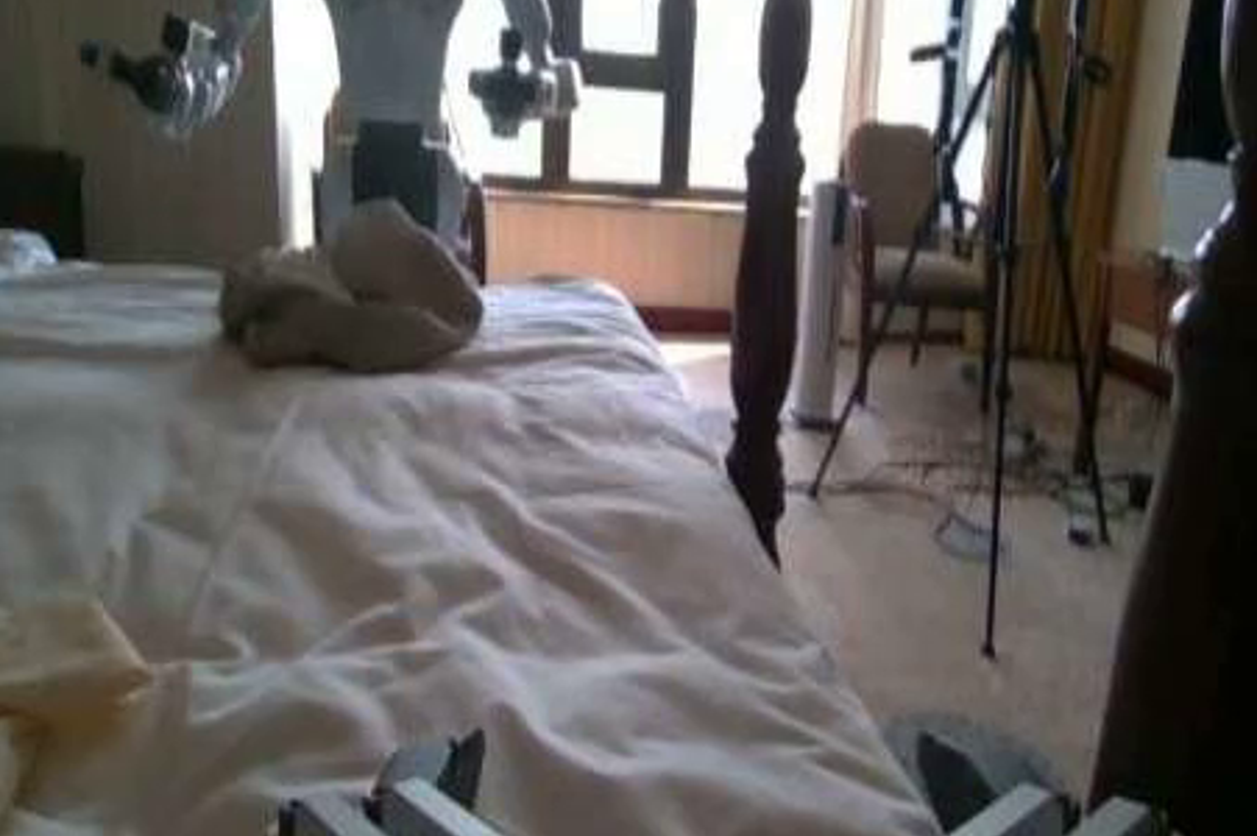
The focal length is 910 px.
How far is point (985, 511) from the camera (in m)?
2.72
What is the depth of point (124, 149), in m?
3.15
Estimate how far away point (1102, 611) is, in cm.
219.9
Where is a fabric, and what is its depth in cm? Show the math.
Pixel: (369, 316)
Edge pixels: (247, 353), (451, 257)
Apparent span = √((451 − 247)² + (353 − 257)²) = 225 px
Physical span ≈ 28.8 cm
Depth = focal length × physical span / apparent span = 910 × 28.8 / 225 = 116.5 cm
